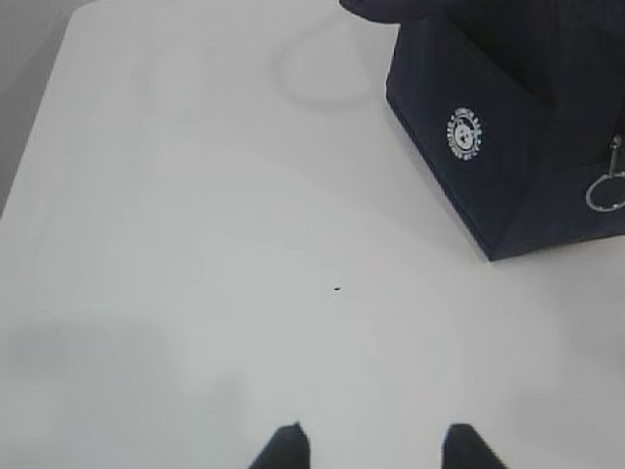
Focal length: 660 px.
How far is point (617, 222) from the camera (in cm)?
44.5
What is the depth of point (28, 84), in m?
0.706
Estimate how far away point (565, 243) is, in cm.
45.3
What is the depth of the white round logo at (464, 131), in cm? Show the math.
True size ≈ 3.4 cm
Opposite edges: (464, 108), (464, 159)
Apparent size = 159 − 108 = 51 px
Distance from the camera = focal length × true size ÷ apparent size = 660 × 3.4 ÷ 51 = 44.0 cm
